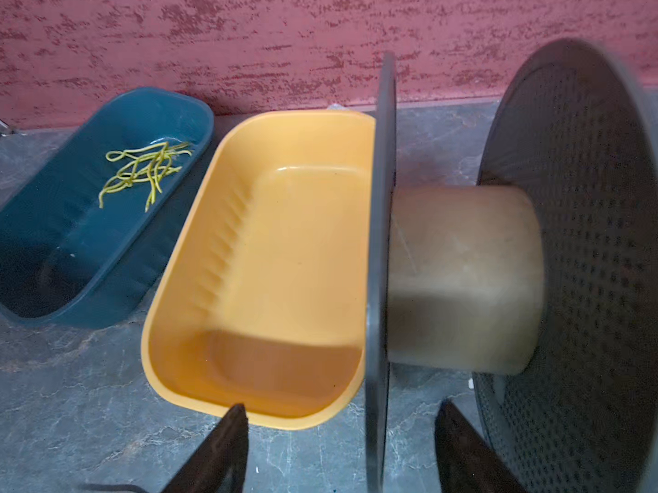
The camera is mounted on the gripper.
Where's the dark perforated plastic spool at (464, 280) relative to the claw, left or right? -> right
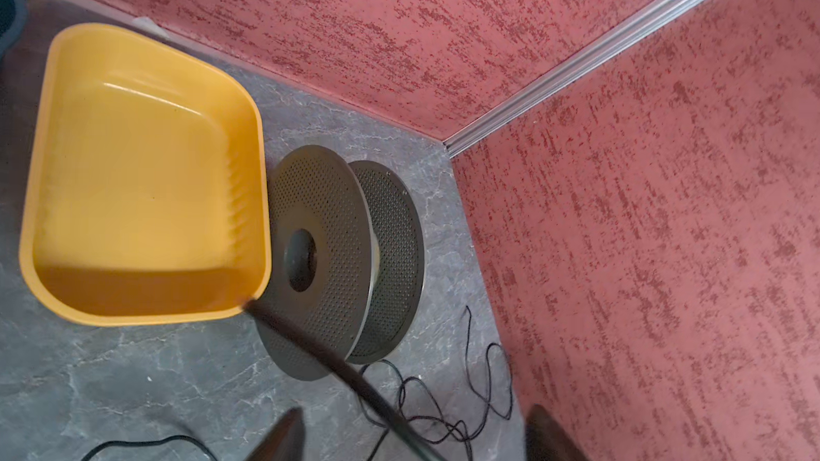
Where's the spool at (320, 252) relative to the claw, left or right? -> left
